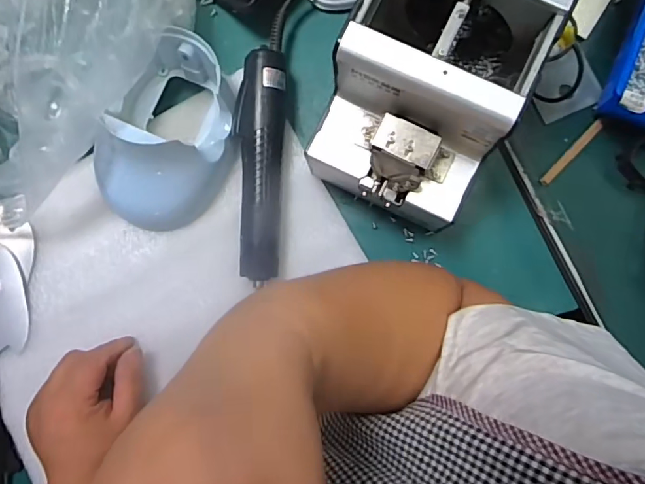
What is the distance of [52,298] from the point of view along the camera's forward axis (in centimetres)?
44.7

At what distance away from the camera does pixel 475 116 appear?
0.308 metres

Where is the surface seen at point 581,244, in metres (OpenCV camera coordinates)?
(0.229, 0.002, 0.427)

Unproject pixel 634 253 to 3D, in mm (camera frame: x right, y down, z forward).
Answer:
(277, 10, 429)

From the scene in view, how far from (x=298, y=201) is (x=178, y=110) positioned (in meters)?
0.143

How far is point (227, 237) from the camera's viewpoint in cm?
43.8

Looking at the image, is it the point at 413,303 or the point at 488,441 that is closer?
the point at 488,441

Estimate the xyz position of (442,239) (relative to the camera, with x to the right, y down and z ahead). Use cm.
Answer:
(10.8, -0.2, 43.4)

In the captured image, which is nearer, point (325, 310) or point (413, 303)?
point (325, 310)

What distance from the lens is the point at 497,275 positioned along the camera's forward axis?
1.429ft

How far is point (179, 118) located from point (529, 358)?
1.166ft

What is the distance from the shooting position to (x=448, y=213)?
35.9 cm

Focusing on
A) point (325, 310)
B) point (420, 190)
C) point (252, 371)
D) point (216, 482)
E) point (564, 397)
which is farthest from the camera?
point (420, 190)

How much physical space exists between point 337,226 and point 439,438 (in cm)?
21.8

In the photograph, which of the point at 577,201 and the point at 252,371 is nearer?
the point at 252,371

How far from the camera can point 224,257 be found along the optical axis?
43.9cm

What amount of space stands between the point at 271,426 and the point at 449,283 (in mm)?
205

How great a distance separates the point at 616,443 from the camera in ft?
0.698

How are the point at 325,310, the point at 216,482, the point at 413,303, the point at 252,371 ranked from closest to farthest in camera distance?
1. the point at 216,482
2. the point at 252,371
3. the point at 325,310
4. the point at 413,303

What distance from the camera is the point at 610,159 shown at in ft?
1.414

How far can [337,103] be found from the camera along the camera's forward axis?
37.0 cm

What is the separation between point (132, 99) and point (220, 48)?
0.100 metres

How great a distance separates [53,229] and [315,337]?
0.349 metres
